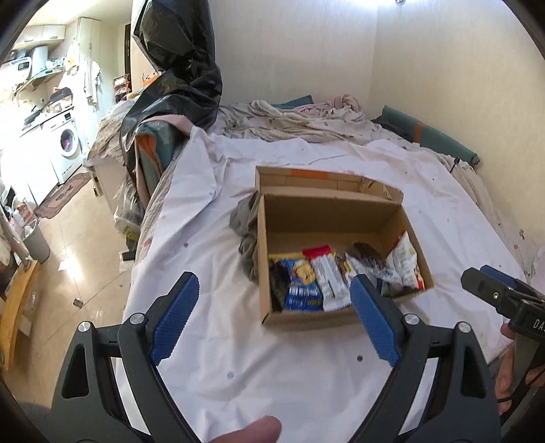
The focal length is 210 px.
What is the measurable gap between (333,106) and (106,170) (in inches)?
60.91

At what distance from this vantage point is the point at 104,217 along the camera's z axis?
3.725 feet

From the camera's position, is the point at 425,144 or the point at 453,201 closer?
the point at 453,201

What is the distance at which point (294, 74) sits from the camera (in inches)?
55.44

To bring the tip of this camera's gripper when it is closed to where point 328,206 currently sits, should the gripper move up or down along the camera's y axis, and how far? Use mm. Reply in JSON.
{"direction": "up", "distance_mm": 55}

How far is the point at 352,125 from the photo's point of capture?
3.383 ft

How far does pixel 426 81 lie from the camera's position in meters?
0.95

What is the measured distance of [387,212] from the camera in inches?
15.05

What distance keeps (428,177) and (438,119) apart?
75.2cm

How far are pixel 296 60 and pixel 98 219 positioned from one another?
6.347 ft

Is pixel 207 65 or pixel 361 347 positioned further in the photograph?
pixel 207 65

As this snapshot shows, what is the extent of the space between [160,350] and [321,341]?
0.28 m

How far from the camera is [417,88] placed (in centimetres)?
104.6

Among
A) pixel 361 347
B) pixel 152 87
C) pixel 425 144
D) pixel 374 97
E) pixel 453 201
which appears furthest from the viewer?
pixel 374 97

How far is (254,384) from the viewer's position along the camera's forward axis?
22.0 cm

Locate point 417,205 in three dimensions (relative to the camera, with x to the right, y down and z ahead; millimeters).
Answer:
(453, -42, 546)

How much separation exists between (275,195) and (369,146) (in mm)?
818

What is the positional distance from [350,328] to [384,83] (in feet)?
6.21

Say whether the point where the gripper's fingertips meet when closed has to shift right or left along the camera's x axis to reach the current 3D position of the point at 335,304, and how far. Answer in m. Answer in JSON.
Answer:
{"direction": "right", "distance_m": 0.084}

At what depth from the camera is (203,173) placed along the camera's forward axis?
542mm

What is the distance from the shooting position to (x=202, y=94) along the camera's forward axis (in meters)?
0.72

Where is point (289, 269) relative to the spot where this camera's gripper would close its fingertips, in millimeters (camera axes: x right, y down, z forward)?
(21, 33, 144)

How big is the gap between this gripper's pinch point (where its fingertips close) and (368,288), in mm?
61

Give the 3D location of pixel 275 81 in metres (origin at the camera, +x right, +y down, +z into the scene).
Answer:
(0.012, -1.100, 1.425)

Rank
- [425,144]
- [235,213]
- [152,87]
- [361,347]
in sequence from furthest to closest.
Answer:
[425,144], [152,87], [235,213], [361,347]

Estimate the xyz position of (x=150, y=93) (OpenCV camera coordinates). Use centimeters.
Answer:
(-52.3, -52.8, 65.7)

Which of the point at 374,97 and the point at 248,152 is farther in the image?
the point at 374,97
